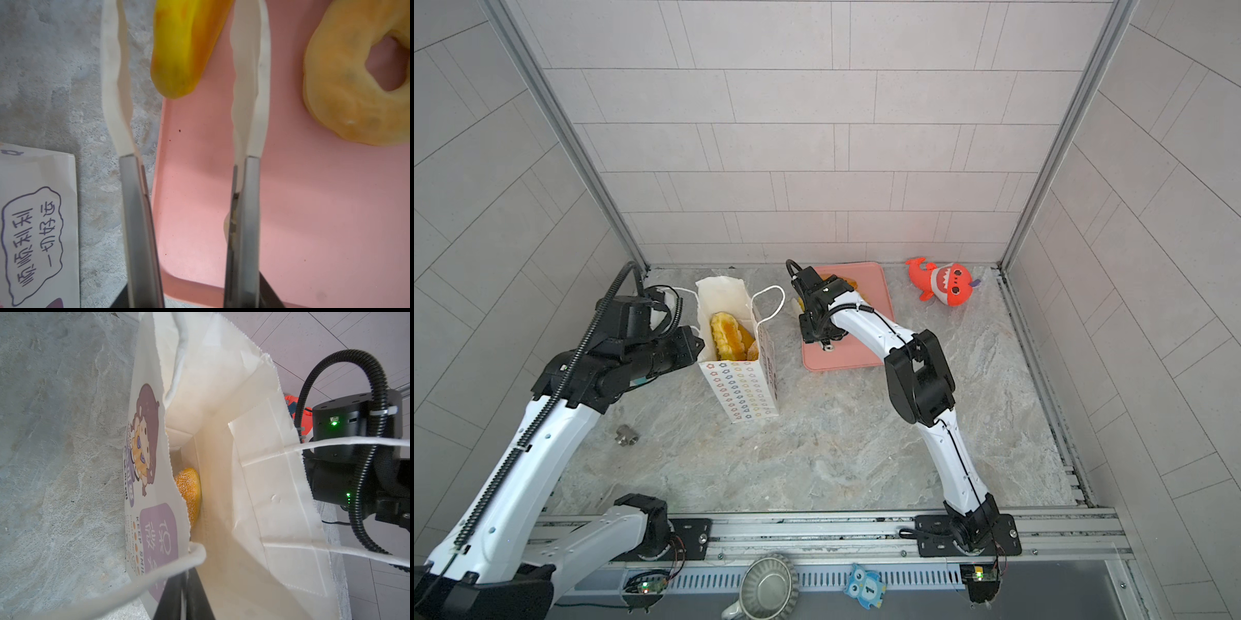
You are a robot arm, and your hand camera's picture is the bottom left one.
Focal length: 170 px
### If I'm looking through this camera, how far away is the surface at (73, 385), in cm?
30.5 cm

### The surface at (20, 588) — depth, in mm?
207 mm

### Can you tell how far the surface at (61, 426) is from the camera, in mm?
279 mm

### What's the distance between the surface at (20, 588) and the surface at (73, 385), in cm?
32.3 cm

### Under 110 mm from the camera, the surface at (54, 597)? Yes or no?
no

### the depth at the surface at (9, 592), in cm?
20.1 cm

